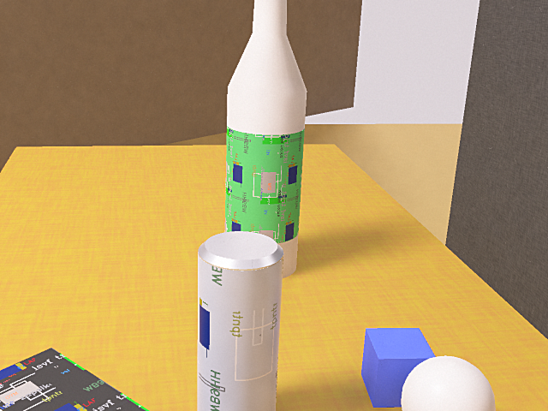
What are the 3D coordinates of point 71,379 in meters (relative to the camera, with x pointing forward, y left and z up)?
(0.461, 0.140, -0.121)

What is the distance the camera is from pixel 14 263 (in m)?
0.68

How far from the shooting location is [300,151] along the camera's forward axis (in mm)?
646

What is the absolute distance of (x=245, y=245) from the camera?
412mm

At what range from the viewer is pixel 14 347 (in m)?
0.54

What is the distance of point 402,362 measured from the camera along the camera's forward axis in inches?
18.51

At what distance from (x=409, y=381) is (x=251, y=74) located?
31.1 cm

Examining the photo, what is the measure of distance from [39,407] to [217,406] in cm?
11.6

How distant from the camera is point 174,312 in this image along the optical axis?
60.1 centimetres

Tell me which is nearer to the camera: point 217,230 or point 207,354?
point 207,354

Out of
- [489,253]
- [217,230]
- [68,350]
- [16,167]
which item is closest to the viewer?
[68,350]

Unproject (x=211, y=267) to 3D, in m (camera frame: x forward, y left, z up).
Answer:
(0.395, 0.037, -0.037)

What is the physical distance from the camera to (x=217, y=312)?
40.2 cm

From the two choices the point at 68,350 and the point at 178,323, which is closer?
the point at 68,350

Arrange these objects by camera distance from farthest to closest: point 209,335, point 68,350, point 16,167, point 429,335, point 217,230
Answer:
point 16,167 > point 217,230 > point 429,335 > point 68,350 > point 209,335

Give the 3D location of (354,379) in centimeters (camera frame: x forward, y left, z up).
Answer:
(51.4, -6.2, -13.4)

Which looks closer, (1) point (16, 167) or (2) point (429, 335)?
(2) point (429, 335)

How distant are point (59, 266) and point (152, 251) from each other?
0.10 meters

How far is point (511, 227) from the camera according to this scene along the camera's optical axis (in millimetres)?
1095

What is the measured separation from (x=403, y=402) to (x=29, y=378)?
255 mm

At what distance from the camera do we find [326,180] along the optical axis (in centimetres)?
99.5

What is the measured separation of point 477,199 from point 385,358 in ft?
2.62

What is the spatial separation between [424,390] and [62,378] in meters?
0.24
